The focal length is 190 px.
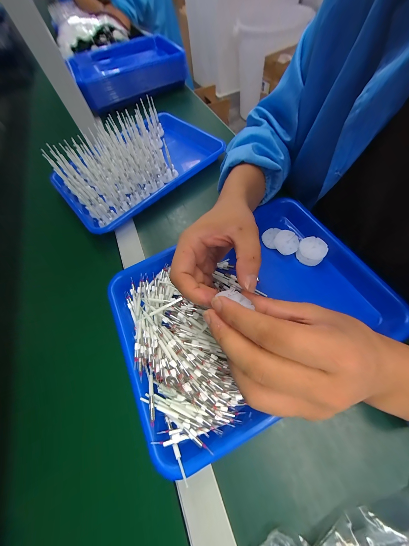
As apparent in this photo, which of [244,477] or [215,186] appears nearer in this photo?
[244,477]

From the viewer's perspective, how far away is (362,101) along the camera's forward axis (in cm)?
18.0

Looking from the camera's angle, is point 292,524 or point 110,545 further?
point 110,545

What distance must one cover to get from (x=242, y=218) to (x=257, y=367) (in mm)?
133

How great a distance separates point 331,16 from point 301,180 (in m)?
0.167

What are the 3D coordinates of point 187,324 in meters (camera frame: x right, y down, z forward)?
(-0.022, 0.065, 0.237)

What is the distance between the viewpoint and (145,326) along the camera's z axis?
24.9 centimetres

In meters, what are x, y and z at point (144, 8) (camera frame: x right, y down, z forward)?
(-0.311, -1.359, 0.958)

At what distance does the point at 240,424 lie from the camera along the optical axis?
0.624 feet

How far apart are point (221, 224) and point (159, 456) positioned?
234mm

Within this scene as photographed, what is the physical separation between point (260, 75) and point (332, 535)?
8.268 feet

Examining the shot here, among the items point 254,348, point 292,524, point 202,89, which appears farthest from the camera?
point 202,89

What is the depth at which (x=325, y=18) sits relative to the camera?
19.1 cm

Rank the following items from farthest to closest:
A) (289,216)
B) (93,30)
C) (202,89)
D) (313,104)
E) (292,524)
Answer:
(202,89), (93,30), (289,216), (313,104), (292,524)

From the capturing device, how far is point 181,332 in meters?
0.233

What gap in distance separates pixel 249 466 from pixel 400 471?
0.145 m

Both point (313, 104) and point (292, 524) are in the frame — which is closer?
point (292, 524)

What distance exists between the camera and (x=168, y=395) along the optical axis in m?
0.206

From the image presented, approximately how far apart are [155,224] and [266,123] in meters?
0.245

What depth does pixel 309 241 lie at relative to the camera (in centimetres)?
28.0

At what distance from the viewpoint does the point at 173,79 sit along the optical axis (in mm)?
550

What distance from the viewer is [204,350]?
0.221m

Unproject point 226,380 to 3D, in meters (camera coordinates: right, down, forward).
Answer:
(0.024, 0.116, 0.200)
